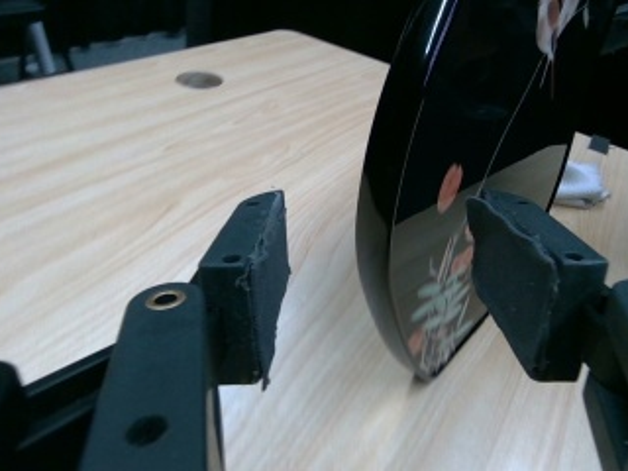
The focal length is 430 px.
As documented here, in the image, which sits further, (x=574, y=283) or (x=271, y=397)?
(x=271, y=397)

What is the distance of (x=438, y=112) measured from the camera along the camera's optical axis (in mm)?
127

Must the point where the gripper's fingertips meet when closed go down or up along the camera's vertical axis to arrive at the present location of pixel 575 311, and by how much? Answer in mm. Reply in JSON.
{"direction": "down", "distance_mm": 19}

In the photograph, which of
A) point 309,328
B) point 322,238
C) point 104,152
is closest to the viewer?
point 309,328

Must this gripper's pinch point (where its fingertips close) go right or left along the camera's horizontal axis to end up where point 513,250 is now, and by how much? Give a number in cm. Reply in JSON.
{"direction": "right", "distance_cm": 2.8}

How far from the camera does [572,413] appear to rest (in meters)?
0.204

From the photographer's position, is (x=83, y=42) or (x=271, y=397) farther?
(x=83, y=42)

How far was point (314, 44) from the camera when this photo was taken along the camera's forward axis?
24.61 inches

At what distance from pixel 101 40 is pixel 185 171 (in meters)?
2.267

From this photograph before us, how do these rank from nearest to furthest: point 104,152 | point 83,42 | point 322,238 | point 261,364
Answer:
point 261,364 < point 322,238 < point 104,152 < point 83,42

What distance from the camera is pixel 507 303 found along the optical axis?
0.090 m

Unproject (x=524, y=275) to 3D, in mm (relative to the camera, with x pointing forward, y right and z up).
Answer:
(83, 43, -8)

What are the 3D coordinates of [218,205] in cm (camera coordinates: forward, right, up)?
(31.0, -6.7, 2.2)

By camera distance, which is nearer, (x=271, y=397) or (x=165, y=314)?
(x=165, y=314)

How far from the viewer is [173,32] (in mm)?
2448

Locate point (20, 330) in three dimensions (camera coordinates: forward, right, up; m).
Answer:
(0.218, -0.141, -0.046)

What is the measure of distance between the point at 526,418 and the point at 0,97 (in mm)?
478

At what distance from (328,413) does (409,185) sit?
0.121 metres

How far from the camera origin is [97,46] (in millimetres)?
2197

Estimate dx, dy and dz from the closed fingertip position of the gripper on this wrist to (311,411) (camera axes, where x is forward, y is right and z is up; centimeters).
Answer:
(9.0, -1.6, -8.6)

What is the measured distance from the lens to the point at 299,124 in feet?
1.380

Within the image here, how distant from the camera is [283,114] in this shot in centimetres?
43.5

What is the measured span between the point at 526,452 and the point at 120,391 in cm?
19.6

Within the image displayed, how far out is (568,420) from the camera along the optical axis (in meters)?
0.201

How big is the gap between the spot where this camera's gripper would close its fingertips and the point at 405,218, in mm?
29

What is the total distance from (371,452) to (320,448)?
2.2 cm

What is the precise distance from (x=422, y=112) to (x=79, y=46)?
2.458 meters
